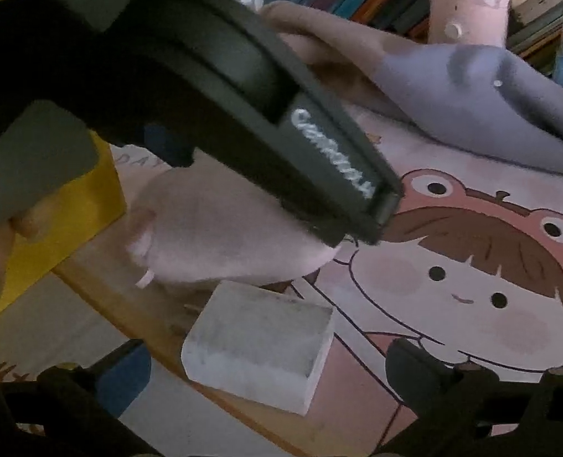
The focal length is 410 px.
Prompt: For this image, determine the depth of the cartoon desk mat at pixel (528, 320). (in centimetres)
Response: 18.2 centimetres

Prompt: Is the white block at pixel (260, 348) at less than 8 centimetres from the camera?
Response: No

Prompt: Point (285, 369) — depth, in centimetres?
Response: 14.3 centimetres

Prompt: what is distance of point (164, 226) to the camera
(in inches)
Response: 6.9 inches

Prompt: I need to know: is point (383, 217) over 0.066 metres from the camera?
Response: Yes

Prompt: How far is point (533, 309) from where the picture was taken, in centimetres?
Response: 18.8 centimetres

